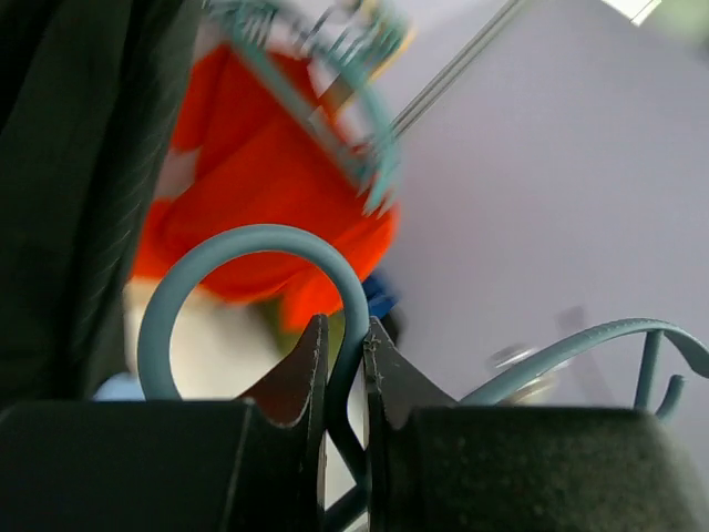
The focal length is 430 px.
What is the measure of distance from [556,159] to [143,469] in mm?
966

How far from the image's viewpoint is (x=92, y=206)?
31.0 cm

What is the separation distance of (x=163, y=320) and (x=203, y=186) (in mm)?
728

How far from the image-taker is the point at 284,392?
0.265 ft

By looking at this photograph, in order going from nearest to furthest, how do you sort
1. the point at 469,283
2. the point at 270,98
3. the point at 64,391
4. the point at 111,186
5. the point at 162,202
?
the point at 111,186 → the point at 64,391 → the point at 270,98 → the point at 162,202 → the point at 469,283

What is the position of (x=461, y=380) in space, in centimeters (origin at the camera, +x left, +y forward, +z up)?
(-22.4, 91.9, -23.6)

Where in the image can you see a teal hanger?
(255,238)

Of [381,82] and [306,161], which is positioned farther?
[381,82]

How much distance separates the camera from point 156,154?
0.321m

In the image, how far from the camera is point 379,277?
39.63 inches

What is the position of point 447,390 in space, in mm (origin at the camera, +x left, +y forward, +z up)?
(-17, 82, -23)

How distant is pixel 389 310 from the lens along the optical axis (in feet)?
3.050

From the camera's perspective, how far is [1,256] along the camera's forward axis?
0.273m

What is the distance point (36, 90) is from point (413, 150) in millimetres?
900

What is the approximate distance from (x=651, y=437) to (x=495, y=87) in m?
1.055

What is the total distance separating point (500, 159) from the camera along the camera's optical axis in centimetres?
93.5

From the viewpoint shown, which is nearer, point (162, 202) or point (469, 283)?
point (162, 202)

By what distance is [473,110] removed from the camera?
0.981m
